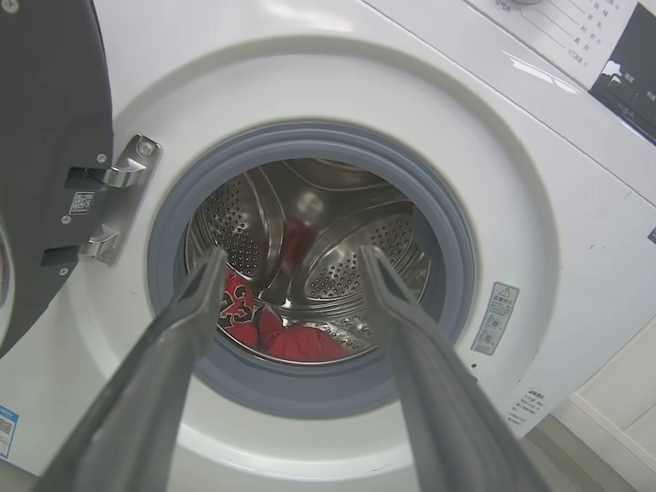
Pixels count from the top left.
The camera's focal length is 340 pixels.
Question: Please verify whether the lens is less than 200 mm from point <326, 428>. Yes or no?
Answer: no

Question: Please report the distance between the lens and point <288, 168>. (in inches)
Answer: 26.4

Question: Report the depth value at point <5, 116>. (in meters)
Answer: 0.170

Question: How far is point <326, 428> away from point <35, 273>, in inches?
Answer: 14.1

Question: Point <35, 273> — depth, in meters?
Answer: 0.252

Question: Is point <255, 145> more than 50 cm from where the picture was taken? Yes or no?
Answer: no

